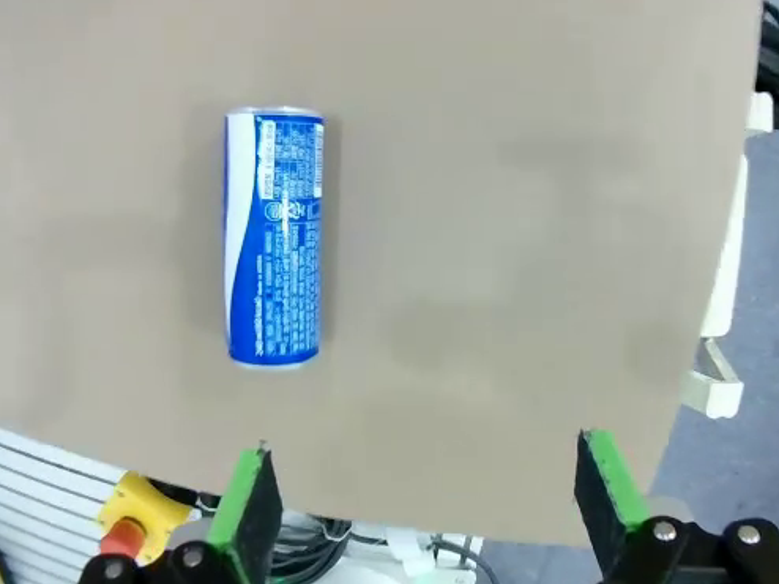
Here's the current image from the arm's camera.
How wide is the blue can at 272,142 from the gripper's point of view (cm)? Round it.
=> Approximately 5 cm
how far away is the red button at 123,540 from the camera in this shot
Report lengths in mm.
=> Approximately 421 mm
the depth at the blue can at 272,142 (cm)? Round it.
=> Approximately 26 cm
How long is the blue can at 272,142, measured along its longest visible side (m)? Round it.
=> Approximately 0.13 m
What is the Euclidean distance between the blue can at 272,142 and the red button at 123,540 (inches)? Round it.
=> Approximately 16 in
